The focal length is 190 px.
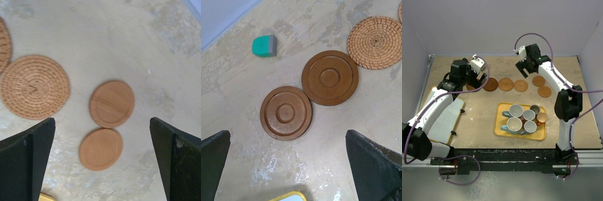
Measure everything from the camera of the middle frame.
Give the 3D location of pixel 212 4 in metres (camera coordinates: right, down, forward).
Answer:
(-0.203, -0.220, 0.428)

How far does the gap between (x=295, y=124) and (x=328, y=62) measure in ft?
0.451

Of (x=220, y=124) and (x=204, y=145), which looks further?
(x=220, y=124)

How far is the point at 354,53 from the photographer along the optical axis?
36.6cm

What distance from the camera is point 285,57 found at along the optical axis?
41.3 cm

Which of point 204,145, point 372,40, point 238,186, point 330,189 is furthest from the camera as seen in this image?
point 238,186

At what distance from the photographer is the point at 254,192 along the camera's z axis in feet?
1.232

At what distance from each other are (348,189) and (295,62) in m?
0.263

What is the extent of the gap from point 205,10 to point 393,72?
0.427 m

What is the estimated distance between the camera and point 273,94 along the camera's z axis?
0.393m

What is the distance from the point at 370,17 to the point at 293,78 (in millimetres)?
191

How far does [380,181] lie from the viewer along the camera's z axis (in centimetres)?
9.0

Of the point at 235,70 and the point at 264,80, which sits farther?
the point at 235,70

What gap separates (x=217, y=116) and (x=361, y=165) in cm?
39.3

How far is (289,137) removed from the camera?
1.204 ft

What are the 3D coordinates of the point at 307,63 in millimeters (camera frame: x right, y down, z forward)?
(12, -75, 385)

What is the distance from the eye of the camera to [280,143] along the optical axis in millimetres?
380

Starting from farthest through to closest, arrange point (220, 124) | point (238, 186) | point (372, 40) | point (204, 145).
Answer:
1. point (220, 124)
2. point (238, 186)
3. point (372, 40)
4. point (204, 145)

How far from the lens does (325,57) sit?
0.378 meters

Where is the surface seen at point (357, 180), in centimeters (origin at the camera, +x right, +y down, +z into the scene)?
(3.6, 5.1, 12.1)

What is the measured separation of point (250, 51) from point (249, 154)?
0.769 feet

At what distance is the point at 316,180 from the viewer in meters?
0.347
